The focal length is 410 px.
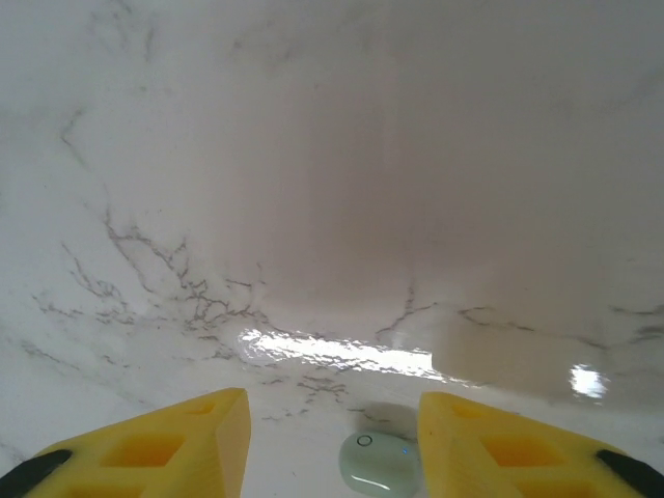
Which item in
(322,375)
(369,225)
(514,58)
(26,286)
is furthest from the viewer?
(26,286)

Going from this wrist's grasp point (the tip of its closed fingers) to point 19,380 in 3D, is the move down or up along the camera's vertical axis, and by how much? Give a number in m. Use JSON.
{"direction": "down", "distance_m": 0.020}

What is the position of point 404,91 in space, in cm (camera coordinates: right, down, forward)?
(1.4, -3.2, 8.2)

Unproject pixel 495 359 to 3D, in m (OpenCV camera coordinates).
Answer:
(0.038, 0.025, 0.095)

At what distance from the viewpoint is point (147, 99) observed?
10.4 cm

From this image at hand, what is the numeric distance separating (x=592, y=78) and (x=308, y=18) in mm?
55

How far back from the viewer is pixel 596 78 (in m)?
0.070

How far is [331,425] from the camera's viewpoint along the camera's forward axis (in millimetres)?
121

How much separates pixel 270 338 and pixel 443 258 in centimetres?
5.5

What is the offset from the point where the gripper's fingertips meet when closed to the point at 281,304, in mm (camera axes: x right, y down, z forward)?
(-14, -21, 18)

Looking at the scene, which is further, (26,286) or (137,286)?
(26,286)

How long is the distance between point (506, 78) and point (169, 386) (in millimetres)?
136

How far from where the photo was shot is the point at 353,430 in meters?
0.119

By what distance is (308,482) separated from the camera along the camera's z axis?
13.4cm

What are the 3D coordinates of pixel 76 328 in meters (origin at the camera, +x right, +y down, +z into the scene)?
(-0.094, 0.028, 0.149)

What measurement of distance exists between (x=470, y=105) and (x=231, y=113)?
5.4 cm

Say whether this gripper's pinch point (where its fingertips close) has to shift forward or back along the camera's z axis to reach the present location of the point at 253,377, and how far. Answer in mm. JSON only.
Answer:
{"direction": "forward", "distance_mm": 32}

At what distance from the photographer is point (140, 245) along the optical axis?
12.2 cm

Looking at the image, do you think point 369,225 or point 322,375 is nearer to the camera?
point 369,225

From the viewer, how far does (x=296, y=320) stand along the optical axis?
0.367 feet

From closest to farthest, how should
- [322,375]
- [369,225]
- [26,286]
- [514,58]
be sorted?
[514,58] → [369,225] → [322,375] → [26,286]

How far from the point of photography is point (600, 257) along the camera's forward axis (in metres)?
0.080

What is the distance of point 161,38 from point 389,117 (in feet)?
0.191

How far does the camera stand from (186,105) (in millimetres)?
100

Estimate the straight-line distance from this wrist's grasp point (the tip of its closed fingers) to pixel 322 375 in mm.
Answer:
22

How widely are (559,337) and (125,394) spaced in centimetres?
14.7

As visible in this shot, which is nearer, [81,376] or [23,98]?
[23,98]
